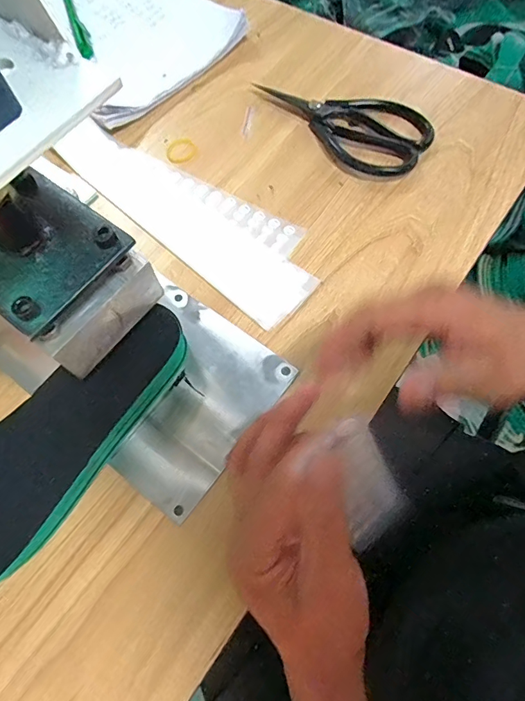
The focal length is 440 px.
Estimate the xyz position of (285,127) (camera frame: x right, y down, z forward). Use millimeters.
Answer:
(23, -228, 452)

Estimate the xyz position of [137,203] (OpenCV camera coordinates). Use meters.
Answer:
(-0.120, -0.140, 0.421)

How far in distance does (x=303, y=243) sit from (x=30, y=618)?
0.348 metres

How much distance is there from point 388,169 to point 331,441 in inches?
12.35

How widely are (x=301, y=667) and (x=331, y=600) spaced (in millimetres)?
42

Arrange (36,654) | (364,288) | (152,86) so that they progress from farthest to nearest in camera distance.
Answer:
(152,86) > (364,288) > (36,654)

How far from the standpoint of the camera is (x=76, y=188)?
43.1cm

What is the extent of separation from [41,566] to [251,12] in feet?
2.053

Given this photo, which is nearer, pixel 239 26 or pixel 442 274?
pixel 442 274

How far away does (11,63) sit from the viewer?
19.2cm

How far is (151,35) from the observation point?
50.8 cm

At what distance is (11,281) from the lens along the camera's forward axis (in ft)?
0.789

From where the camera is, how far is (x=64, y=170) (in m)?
0.440

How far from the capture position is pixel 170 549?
0.987 feet

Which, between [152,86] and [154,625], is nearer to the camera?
[154,625]

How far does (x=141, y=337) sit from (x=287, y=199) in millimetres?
192

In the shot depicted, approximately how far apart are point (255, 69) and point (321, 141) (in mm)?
144

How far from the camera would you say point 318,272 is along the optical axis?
383 millimetres

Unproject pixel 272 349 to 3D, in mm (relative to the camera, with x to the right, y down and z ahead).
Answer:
(8, -1, 354)

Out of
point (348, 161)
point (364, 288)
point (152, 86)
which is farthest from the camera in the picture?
point (152, 86)

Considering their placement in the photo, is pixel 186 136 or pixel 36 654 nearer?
pixel 36 654

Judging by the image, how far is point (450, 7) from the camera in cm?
159.7

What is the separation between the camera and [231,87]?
1.594 feet
